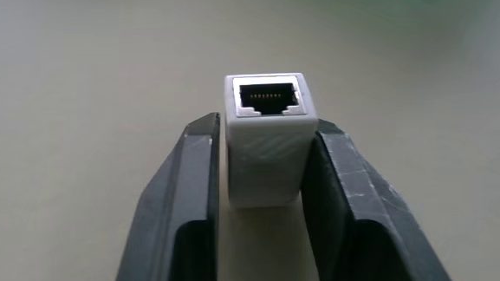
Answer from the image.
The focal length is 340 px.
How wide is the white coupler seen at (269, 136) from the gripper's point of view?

Around 19 millimetres across.

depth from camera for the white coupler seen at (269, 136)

I'd estimate 76 millimetres.

